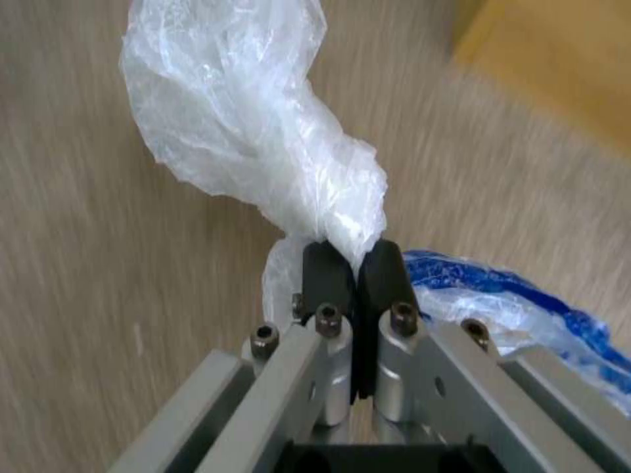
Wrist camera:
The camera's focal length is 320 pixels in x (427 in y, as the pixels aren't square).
<question>Report the depth value at the surface at (494,123). Measure in inches.</question>
<answer>Roughly 10.1 inches</answer>
<question>From where this photo was taken, how far away is the surface at (33,370)? Measure in inches.</question>
<answer>Roughly 5.6 inches</answer>
<question>Find out if the surface at (358,278) is farther than 2 inches from the camera
Answer yes or no.</question>
<answer>Yes</answer>
<question>Looking at this photo, is the surface at (585,108) or the surface at (196,236) farther from where the picture was taken?</question>
<answer>The surface at (585,108)</answer>
<question>From where this photo was taken, how far away is the surface at (323,203)? Measure in inches.</question>
<answer>Roughly 4.6 inches</answer>
<question>The surface at (196,236) to the surface at (33,370), how far? Measure in inches.</question>
<answer>Roughly 3.3 inches</answer>
<question>please estimate depth for the surface at (56,223)
Measure in inches.</question>
<answer>Roughly 6.5 inches</answer>
<question>Distance between the surface at (358,278) and the surface at (56,223) please
Measure in inches.</question>
<answer>Roughly 6.3 inches</answer>
